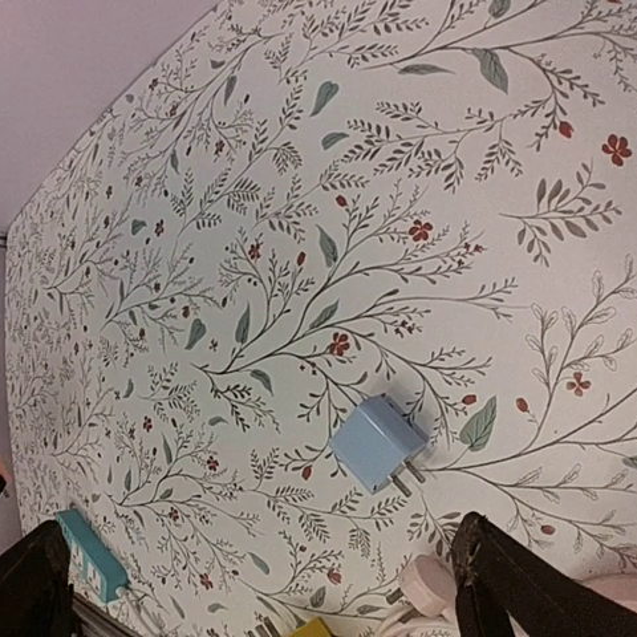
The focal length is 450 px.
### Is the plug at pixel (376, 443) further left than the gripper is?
No

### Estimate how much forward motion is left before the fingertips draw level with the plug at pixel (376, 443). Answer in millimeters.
126

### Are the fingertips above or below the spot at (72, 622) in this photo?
Above

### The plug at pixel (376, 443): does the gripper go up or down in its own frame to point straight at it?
down

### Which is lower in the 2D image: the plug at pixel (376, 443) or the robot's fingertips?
The robot's fingertips

